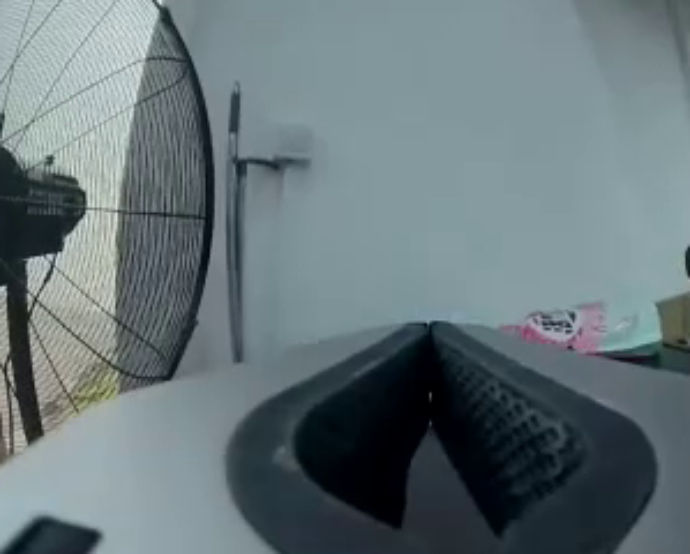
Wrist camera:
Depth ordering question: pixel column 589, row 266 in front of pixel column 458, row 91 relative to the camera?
No.
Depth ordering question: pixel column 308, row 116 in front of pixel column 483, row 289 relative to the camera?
Yes.
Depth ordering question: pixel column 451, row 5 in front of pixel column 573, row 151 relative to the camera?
Yes.
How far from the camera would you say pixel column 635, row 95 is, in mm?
Approx. 1110 millimetres.
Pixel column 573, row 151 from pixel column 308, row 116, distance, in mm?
Approx. 963 millimetres.
